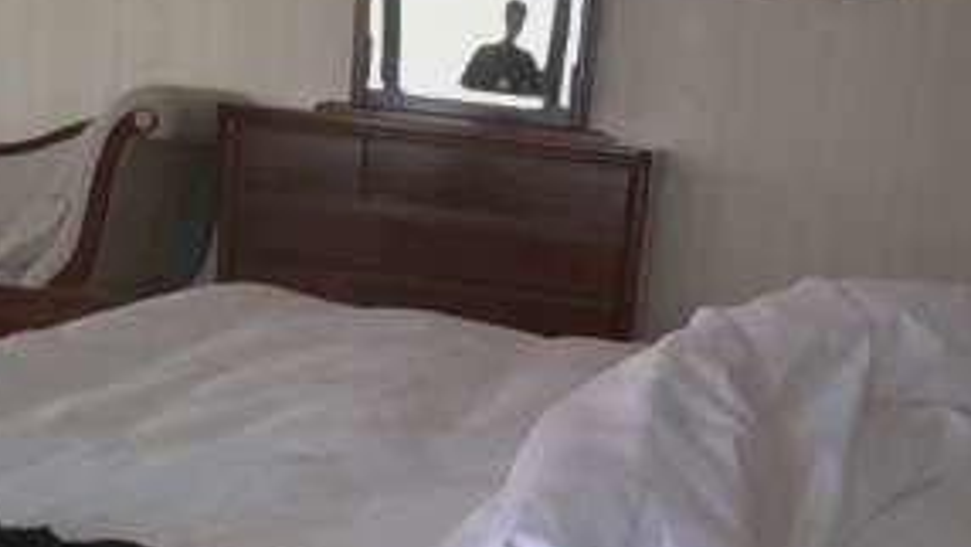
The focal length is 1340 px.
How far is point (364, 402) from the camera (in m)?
1.46
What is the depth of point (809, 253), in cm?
395.8
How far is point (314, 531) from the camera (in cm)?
107.3
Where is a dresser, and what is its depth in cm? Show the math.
Location: (480, 219)
Endpoints: (222, 194), (644, 241)
Size in the image = √((644 − 222)² + (241 − 194)²) = 425 px
Actual size ≈ 112.0 cm
Distance from the camera = focal length × actual size / size in the image = 1340 × 112.0 / 425 = 353.1 cm
